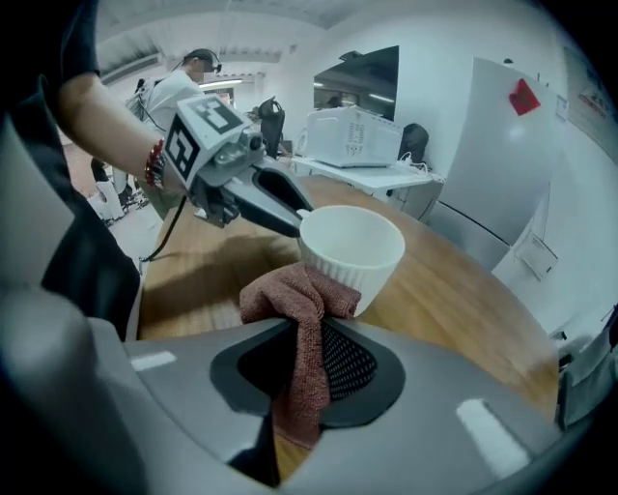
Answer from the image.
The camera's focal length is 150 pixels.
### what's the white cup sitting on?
it's sitting on the wooden table.

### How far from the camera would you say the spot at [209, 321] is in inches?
roughly 5.5 in

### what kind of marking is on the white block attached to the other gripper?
it has black and white square fiducial-style markers on it.

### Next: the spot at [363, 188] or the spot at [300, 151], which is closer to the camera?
the spot at [363, 188]

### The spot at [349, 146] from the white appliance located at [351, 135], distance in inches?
roughly 1.8 in

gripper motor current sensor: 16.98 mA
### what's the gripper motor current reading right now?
the gripper motor current is reading 16.98 mA.

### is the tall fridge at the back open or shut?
it's shut

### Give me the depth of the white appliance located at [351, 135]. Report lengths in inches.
roughly 20.0 in

